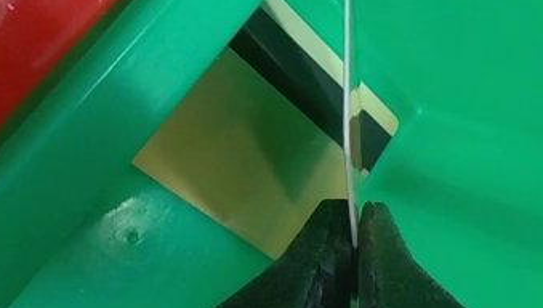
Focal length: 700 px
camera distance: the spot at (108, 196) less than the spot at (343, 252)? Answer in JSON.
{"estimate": false}
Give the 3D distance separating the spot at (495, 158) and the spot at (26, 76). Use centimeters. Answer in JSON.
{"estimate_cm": 13.2}
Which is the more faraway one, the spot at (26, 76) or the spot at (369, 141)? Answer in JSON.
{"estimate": "spot at (369, 141)"}
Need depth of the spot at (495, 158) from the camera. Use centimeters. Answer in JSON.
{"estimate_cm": 17.7}
